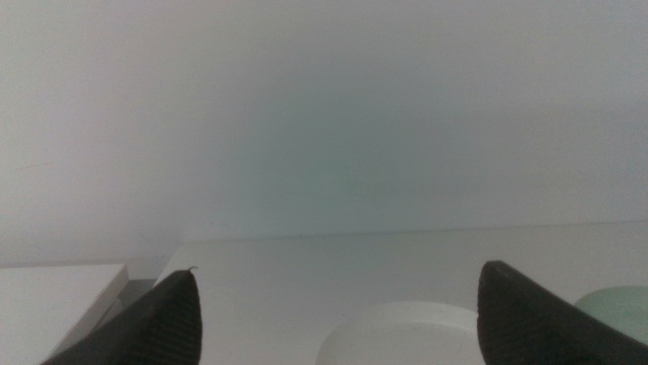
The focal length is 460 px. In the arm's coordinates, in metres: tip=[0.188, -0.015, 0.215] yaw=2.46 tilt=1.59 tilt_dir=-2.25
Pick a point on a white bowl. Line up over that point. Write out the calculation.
White bowl: at (406, 335)
Going straight down, the gripper lands: below the picture
Gap right in the picture ≈ 0.074 m
Gap up in the picture ≈ 0.269 m
Picture right, in the arm's axes = (cos(yaw), sin(yaw)) = (cos(2.46), sin(2.46)) = (-0.777, 0.630)
Picture up, in the arm's axes = (-sin(yaw), cos(yaw)) = (-0.630, -0.777)
Move = gap right * picture right + gap up * picture up = 0.074 * (-0.777, 0.630) + 0.269 * (-0.630, -0.777) = (-0.227, -0.162) m
Goal = tip + move = (0.188, -0.015) + (-0.227, -0.162) = (-0.039, -0.177) m
Distance to move = sqrt((-0.227)^2 + (-0.162)^2) = 0.279 m
Already lined up (within 0.02 m)? 0.279 >= 0.02, so no
